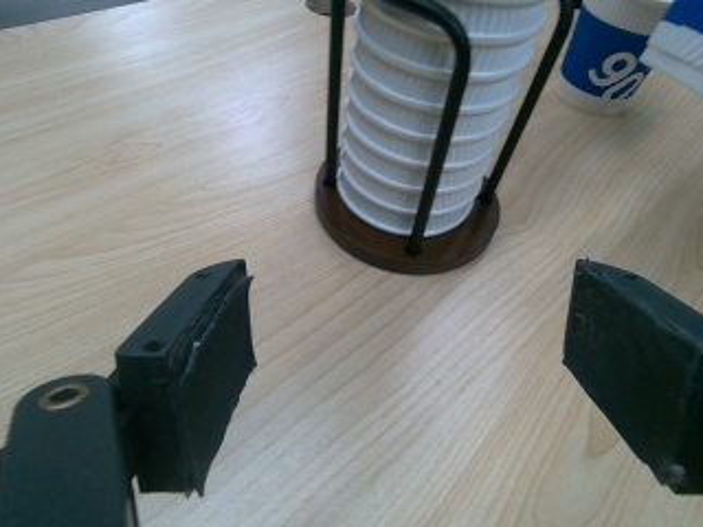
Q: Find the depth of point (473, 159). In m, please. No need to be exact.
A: Depth: 0.22 m.
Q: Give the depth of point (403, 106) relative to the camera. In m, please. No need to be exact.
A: Looks like 0.20 m.
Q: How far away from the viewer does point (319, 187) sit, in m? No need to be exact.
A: Somewhere near 0.27 m.
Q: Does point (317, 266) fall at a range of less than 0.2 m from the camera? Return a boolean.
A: False
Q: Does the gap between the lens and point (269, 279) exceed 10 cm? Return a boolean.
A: True
